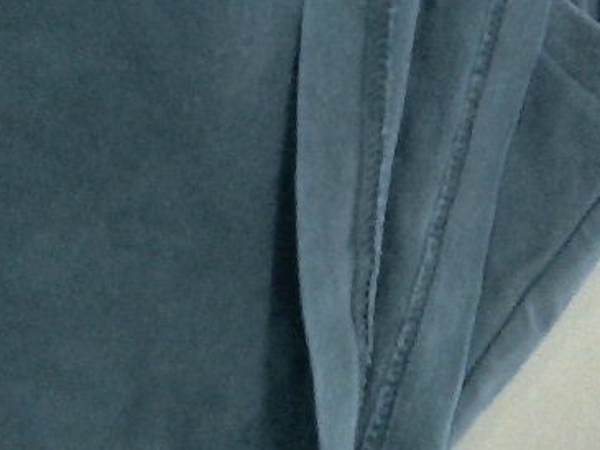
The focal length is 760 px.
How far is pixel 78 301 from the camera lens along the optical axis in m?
0.167

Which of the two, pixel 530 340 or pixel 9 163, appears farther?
pixel 530 340

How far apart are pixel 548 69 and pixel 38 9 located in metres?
0.129

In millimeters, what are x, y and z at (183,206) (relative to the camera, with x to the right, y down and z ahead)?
(-27, -4, 174)

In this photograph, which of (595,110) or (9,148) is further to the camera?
(595,110)

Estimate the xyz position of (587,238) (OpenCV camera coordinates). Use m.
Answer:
(0.078, 0.004, 0.205)

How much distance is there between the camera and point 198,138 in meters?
0.174

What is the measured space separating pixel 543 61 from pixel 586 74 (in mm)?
13

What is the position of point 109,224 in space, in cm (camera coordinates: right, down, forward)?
(-4.2, 0.0, 17.0)

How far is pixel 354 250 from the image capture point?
18.4 centimetres

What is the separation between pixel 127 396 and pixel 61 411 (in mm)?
14

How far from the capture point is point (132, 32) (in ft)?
0.558

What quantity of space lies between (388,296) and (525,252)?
0.042 metres

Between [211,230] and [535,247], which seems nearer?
[211,230]

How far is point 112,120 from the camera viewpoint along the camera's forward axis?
16.9cm

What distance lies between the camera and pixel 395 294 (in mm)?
191

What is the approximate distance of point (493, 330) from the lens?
0.200 metres

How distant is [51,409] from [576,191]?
5.65 inches

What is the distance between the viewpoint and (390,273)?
0.191 meters

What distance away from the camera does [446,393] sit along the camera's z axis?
19.0 centimetres

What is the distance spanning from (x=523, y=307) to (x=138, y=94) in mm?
113
